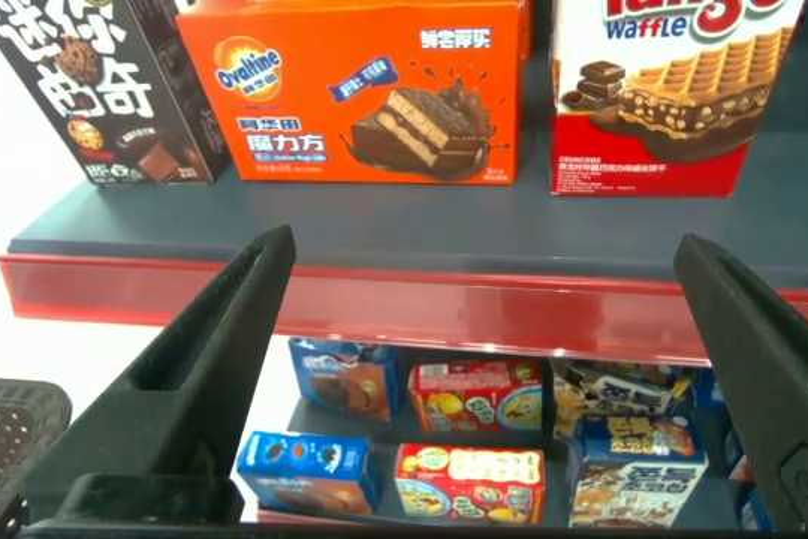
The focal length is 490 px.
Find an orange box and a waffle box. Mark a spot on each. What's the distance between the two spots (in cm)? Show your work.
Orange box: pixel (361, 89), depth ≈ 25.6 cm
Waffle box: pixel (666, 65), depth ≈ 22.0 cm
Difference in the image plane ≈ 14.4 cm
Depth difference = 25.6 - 22.0 = 3.6 cm
Straight-line distance = √(difference in the image plane² + depth difference²) = √(14.4² + 3.6²) = 14.8 cm
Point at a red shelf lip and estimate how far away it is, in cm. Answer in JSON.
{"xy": [537, 315], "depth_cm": 24.2}
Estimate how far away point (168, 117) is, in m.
0.28
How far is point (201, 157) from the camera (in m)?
0.30
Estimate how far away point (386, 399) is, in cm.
61.3
